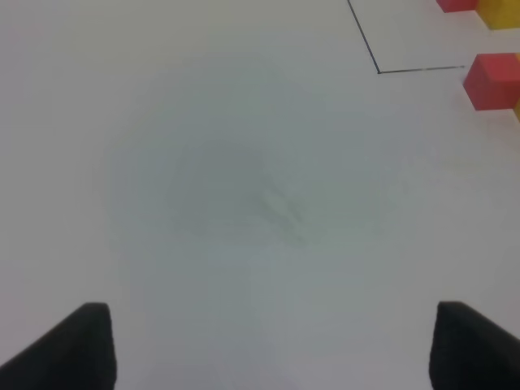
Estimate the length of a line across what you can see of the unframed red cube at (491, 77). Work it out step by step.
Actual size: about 5.5 cm
Edges: (491, 54), (491, 109)
Size in pixels = 109 - 54 = 55 px
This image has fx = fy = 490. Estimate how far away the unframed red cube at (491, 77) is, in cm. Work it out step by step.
Distance from the camera = focal length * actual size / size in pixels = 490 * 5.5 / 55 = 49.0 cm
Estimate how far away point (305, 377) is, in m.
0.341
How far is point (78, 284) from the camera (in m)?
0.366
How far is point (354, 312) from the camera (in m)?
0.373
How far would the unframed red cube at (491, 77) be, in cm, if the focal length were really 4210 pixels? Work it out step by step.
Distance from the camera = focal length * actual size / size in pixels = 4210 * 5.5 / 55 = 421.0 cm
